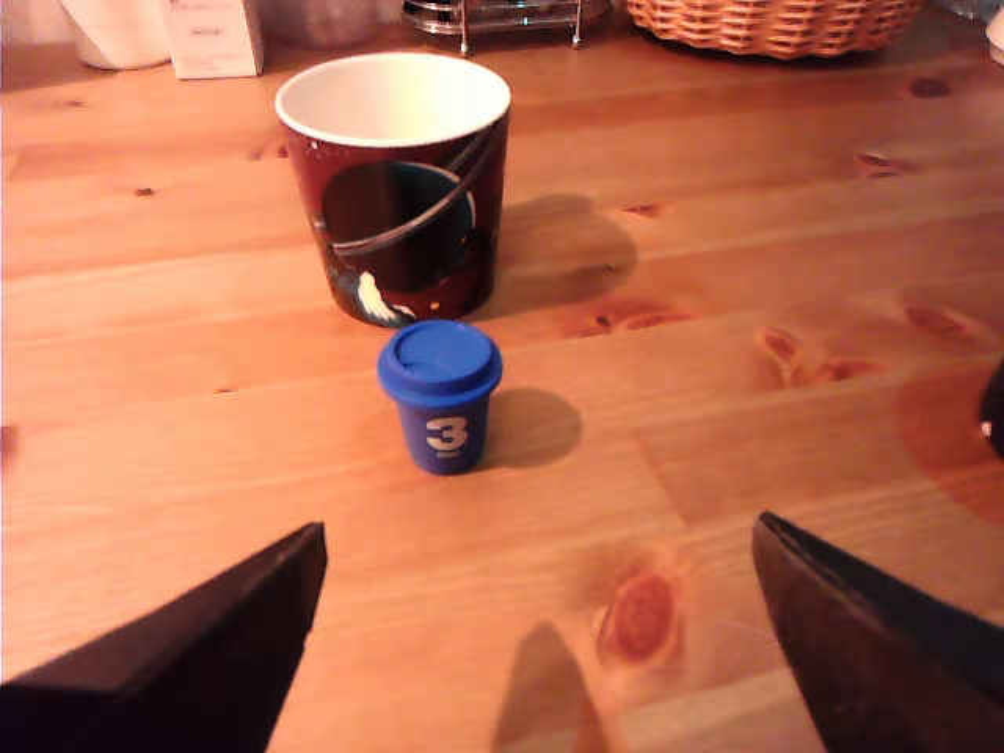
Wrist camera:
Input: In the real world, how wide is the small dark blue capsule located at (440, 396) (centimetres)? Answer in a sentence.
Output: The small dark blue capsule located at (440, 396) measures 2.8 cm across.
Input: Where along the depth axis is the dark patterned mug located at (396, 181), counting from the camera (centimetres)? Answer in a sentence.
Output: The dark patterned mug located at (396, 181) sits 23.3 cm from the camera.
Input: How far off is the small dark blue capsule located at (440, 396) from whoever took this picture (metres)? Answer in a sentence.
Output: The distance from the camera to the small dark blue capsule located at (440, 396) is 0.197 m.
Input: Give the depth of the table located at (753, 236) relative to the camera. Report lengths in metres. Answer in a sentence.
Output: Looking through the camera, the table located at (753, 236) is about 0.338 m away.
